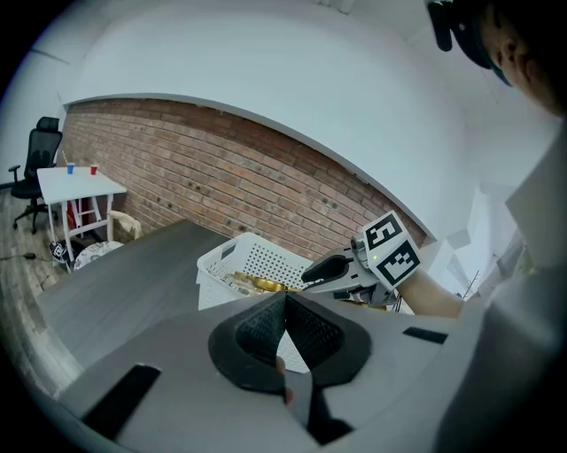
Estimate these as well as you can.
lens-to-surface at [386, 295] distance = 161 millimeters
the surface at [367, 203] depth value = 799 millimeters
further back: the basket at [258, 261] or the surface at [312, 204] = the surface at [312, 204]
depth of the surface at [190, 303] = 311 millimeters
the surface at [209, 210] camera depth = 732 millimeters
